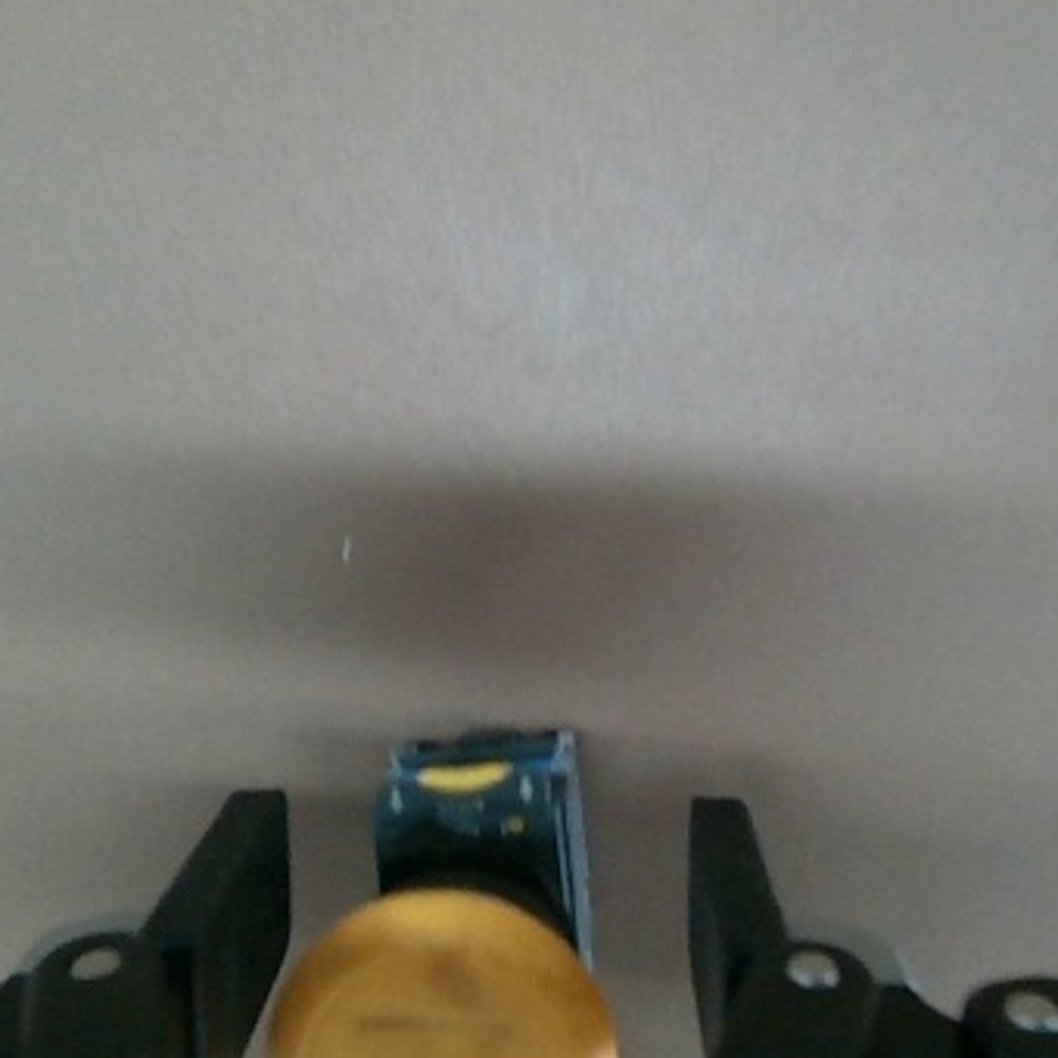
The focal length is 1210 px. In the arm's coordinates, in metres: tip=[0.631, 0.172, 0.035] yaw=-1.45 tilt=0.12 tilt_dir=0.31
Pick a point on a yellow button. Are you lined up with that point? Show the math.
Yellow button: at (443, 1037)
Going straight down, the gripper lands at: (495, 863)
Offset right in the image ≈ -0.002 m
Offset up in the image ≈ -0.004 m
Image right, in the arm's axes = (cos(yaw), sin(yaw)) = (cos(-1.45), sin(-1.45)) = (0.121, -0.993)
Image up, in the arm's axes = (-sin(yaw), cos(yaw)) = (0.993, 0.121)
Move = offset right × image right + offset up × image up = -0.002 × (0.121, -0.993) + (-0.004) × (0.993, 0.121) = (-0.004, 0.002) m
Goal = tip + move = (0.631, 0.172) + (-0.004, 0.002) = (0.627, 0.174) m
Length of the move = √((-0.004)² + 0.002²) = 0.004 m
Lined up (within 0.02 m)? 0.004 < 0.02, so yes
